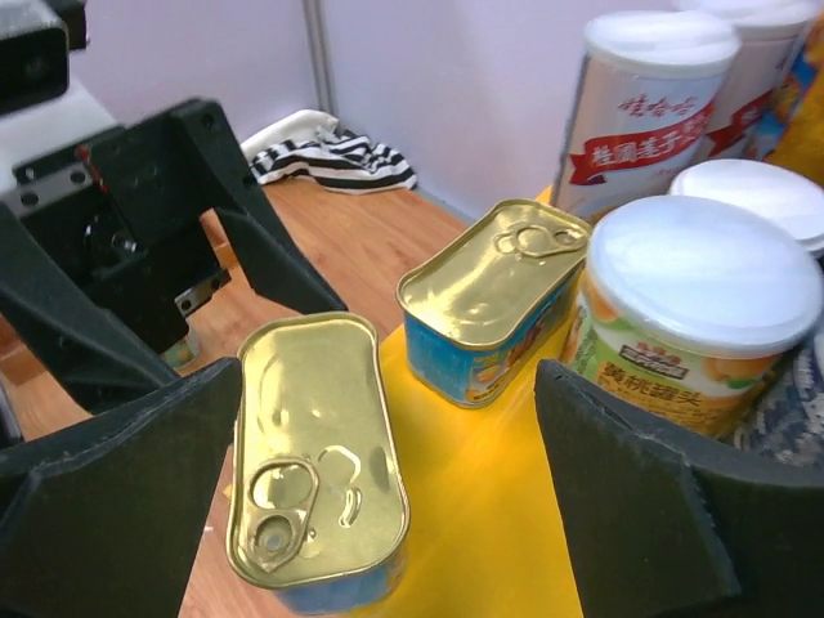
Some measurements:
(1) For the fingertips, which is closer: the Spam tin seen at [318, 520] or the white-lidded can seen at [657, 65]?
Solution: Spam tin
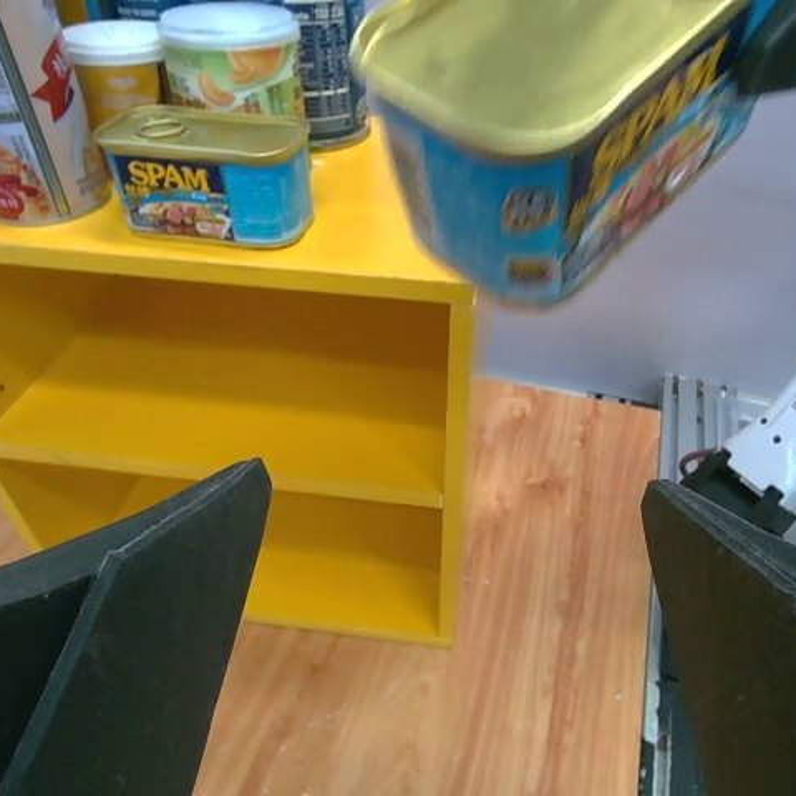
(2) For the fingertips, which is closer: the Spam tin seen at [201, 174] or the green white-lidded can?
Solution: Spam tin
